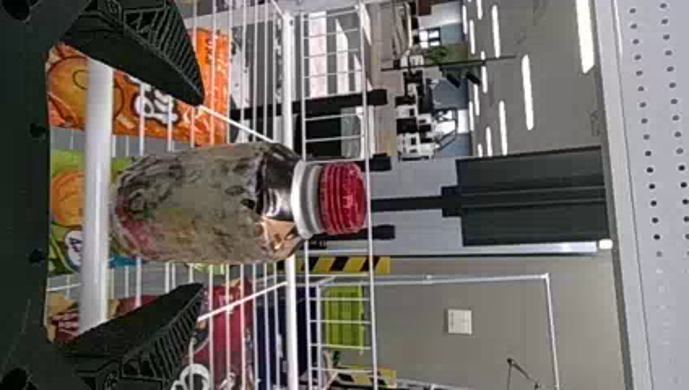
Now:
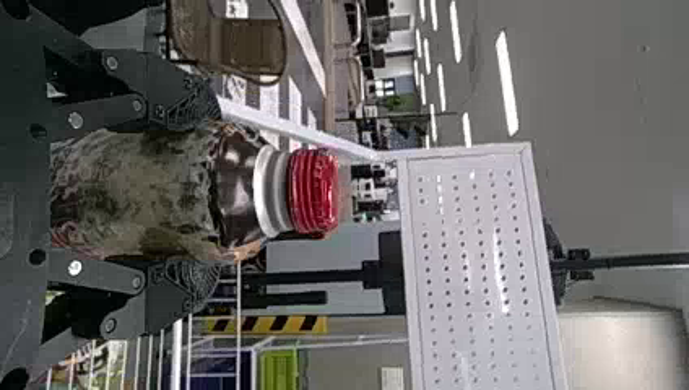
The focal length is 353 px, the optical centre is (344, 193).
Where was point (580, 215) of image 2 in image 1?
hidden
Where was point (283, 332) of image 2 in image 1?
[343, 272]
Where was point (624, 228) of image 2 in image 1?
out of view
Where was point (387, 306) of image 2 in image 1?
[465, 236]
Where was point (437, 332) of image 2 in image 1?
[657, 187]
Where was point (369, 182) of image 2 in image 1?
[415, 137]
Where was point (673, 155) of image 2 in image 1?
out of view
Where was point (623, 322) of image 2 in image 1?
out of view
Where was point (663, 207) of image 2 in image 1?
out of view
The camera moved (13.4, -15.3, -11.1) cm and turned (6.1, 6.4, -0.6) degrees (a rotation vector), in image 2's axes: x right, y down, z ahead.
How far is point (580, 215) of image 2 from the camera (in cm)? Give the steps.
Same point in image 1: hidden, so can't triangulate
Depth by eye ≈ 280.8 cm
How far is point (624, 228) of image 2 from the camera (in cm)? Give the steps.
Same point in image 1: out of view, so can't triangulate
Depth by eye ≈ 231.8 cm
